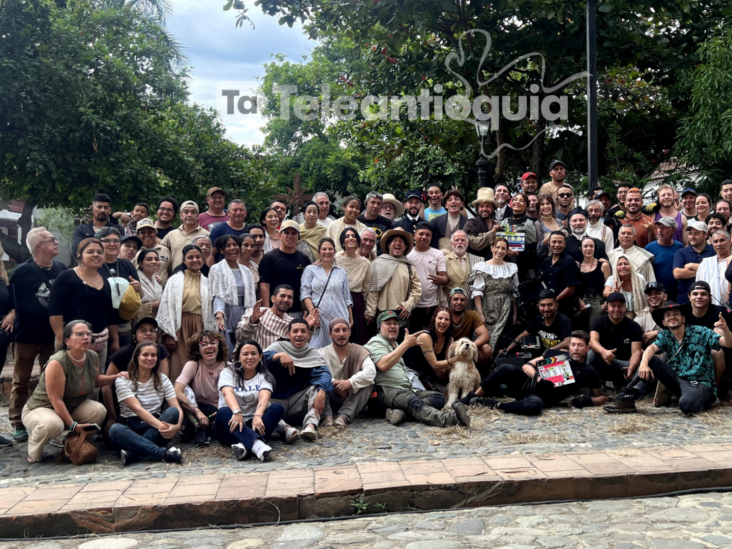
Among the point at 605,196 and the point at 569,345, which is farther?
the point at 605,196

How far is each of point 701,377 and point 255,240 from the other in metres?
4.87

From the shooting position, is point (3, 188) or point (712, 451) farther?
point (3, 188)

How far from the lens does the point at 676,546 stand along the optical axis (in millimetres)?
4012

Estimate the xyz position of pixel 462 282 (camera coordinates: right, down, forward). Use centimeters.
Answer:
(111, 10, 859)

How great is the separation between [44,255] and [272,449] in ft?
8.92

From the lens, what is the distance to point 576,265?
27.1 ft

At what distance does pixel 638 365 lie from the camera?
25.4ft

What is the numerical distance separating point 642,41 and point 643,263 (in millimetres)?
6154

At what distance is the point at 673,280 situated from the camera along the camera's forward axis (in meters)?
8.27

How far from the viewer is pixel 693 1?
12203 mm

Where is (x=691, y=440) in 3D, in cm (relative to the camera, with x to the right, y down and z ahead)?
(273, 139, 621)

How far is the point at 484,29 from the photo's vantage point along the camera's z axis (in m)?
13.0

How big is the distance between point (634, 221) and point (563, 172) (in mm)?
1714

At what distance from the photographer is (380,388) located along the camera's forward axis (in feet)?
24.6

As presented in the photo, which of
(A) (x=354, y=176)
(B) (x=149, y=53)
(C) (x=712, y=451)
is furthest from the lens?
(A) (x=354, y=176)

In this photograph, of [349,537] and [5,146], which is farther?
[5,146]

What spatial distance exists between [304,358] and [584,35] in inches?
336

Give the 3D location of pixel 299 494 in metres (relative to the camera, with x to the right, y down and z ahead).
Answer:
(-0.43, 1.43, 4.89)

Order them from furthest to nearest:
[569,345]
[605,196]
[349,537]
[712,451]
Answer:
[605,196], [569,345], [712,451], [349,537]

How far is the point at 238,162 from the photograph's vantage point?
22.0 metres

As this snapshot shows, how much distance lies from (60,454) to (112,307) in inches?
54.9

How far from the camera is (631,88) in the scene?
16.7 meters
